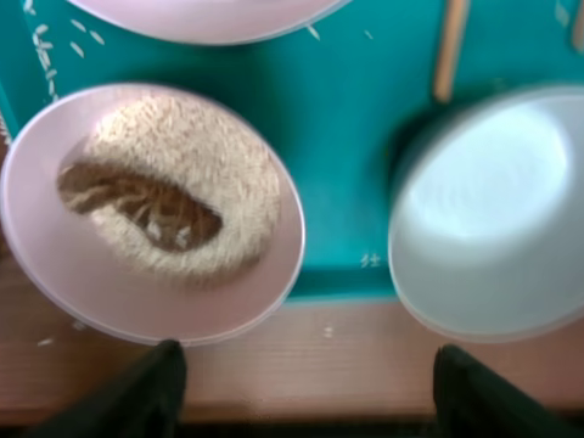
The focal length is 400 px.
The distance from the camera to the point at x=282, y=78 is 7.0 in.
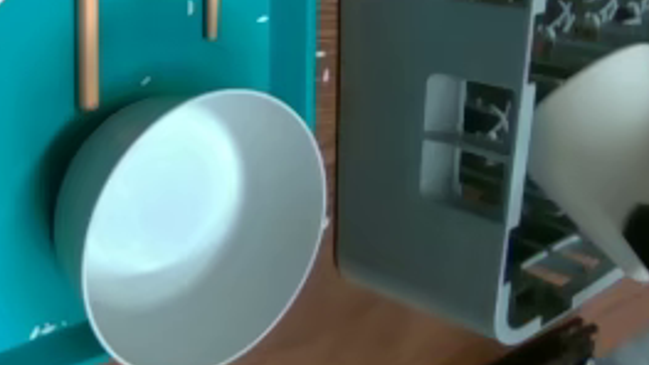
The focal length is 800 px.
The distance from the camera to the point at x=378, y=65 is 15.3 in.
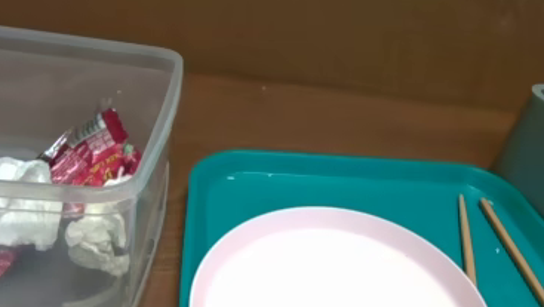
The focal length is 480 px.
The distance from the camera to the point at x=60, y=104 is 15.2 in.
